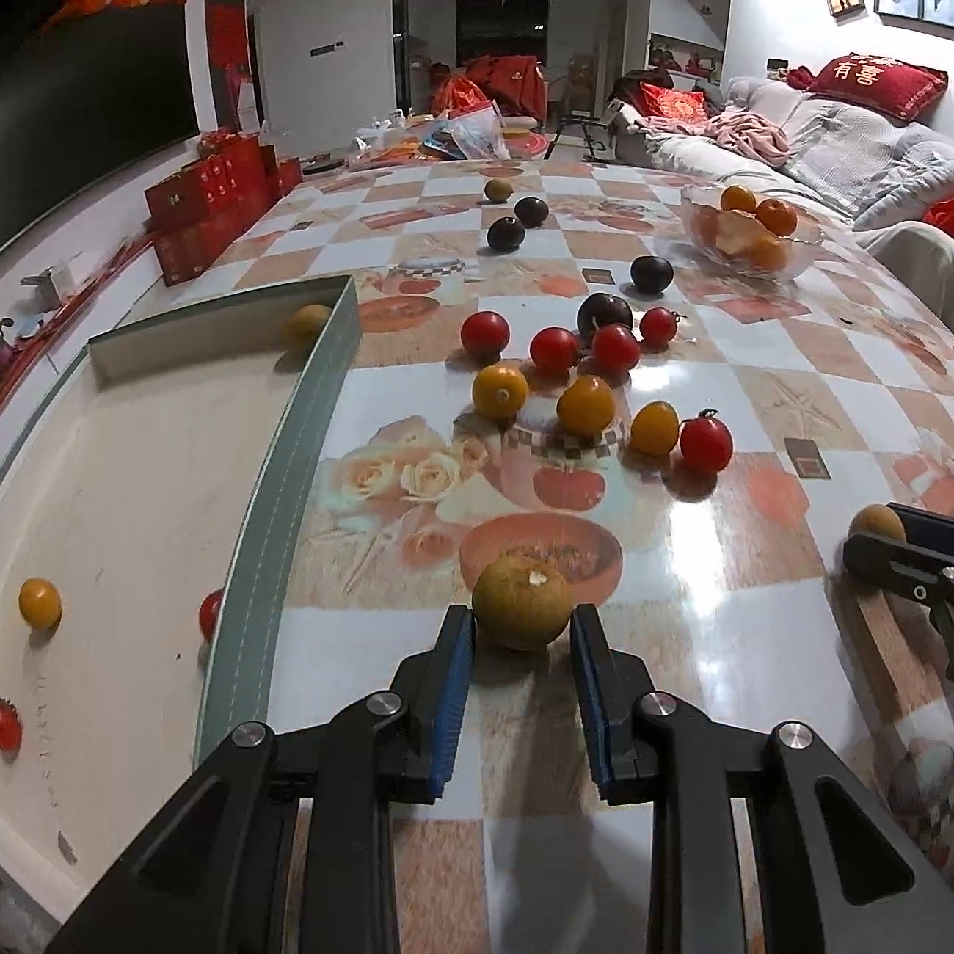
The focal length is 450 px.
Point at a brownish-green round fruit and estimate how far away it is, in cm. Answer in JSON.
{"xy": [524, 604], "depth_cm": 10.9}
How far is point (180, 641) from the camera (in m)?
0.111
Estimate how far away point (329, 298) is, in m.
0.195
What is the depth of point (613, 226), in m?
0.331
